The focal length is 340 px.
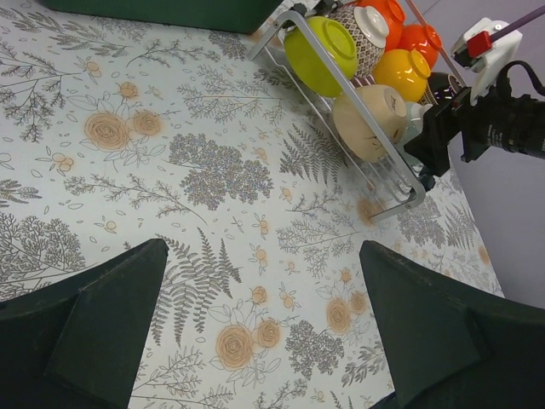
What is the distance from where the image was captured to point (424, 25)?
0.659 meters

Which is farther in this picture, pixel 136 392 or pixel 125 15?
pixel 125 15

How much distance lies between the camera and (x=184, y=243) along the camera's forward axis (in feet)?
1.056

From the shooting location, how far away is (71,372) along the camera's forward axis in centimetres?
7.9

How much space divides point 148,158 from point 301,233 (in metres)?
0.196

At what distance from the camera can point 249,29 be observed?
0.467 metres

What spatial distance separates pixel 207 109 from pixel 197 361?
270mm

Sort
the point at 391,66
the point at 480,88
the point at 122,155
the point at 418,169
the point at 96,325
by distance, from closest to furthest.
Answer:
the point at 96,325 → the point at 122,155 → the point at 480,88 → the point at 418,169 → the point at 391,66

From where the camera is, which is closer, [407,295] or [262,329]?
[407,295]

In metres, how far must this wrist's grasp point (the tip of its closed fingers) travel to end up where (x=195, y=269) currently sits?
0.187

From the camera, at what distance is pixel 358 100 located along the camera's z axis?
1.339 feet

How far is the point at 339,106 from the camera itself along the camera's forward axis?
0.438 m

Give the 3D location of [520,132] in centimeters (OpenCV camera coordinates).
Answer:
(26.9, -7.9, 34.8)

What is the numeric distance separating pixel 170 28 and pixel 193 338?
353 millimetres

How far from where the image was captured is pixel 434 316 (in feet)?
0.284

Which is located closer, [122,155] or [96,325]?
[96,325]

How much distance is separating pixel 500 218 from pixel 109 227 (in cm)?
78.1

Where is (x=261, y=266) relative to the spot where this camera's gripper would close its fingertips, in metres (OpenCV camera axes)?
(-0.003, 0.046, 0.215)

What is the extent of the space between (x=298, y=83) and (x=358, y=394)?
0.429m

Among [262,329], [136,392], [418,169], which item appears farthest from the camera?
[418,169]

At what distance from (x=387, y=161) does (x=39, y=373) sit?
589 millimetres

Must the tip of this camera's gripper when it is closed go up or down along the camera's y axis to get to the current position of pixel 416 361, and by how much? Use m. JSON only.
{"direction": "down", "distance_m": 0.027}

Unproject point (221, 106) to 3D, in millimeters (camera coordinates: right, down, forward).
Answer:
(-54, -123, 407)

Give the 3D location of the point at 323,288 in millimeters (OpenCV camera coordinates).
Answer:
(69, 98, 404)

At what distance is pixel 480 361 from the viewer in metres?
0.068

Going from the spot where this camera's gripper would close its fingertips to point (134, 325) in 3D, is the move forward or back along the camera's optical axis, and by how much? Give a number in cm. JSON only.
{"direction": "back", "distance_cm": 3.3}

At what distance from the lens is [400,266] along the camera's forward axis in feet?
0.359
